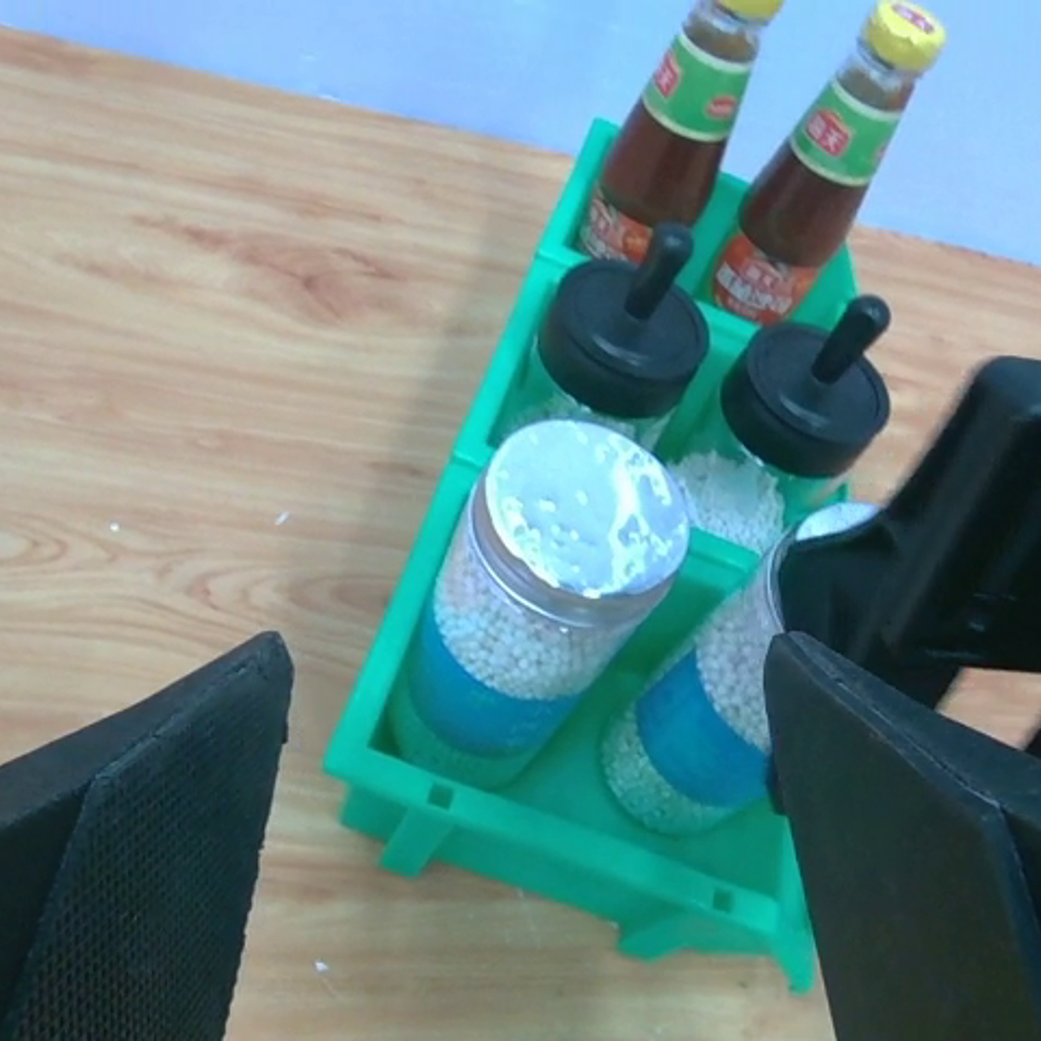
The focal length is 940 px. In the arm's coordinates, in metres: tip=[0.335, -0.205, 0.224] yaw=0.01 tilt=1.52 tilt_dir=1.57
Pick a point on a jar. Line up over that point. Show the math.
Jar: pixel (571, 541)
Going straight down, the gripper lands at: (361, 948)
Offset right in the picture ≈ 0.024 m
Offset up in the picture ≈ 0.064 m
Picture right, in the arm's axes = (cos(yaw), sin(yaw)) = (cos(0.01), sin(0.01)) = (1.000, 0.010)
Picture up, in the arm's axes = (-sin(yaw), cos(yaw)) = (-0.010, 1.000)
Move = offset right × picture right + offset up × picture up = 0.024 × (1.000, 0.010) + 0.064 × (-0.010, 1.000) = (0.023, 0.064) m
Target = tip + move = (0.335, -0.205) + (0.023, 0.064) = (0.358, -0.141) m
Distance to move = √(0.023² + 0.064²) = 0.068 m
Lined up before moving (within 0.02 m)? 0.068 ≥ 0.02, so no
